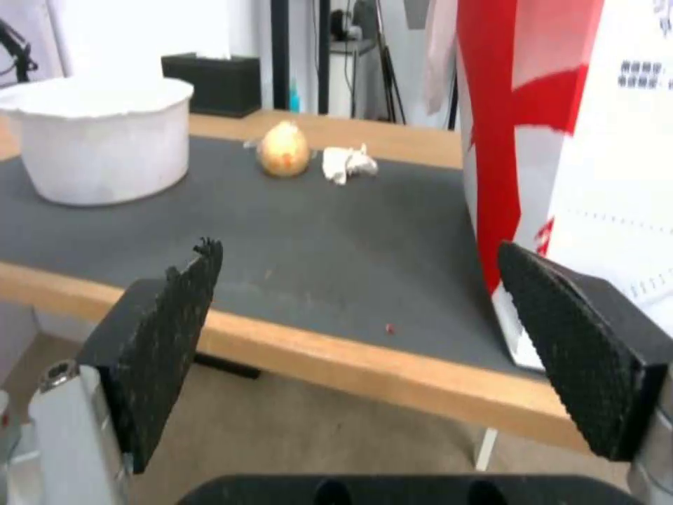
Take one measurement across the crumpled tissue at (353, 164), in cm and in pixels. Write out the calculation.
Actual size ≈ 8.6 cm
Edges: (321, 166), (376, 163)
Size in pixels = sqrt((376 - 321)^2 + (166 - 163)^2) = 55 px
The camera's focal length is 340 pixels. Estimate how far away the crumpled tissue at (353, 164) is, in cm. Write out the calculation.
Distance = focal length * actual size / size in pixels = 340 * 8.6 / 55 = 53.2 cm
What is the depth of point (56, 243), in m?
0.355
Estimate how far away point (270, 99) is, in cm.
107.0
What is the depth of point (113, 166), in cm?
40.6
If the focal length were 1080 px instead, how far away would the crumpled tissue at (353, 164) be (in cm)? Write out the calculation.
Distance = focal length * actual size / size in pixels = 1080 * 8.6 / 55 = 168.9 cm
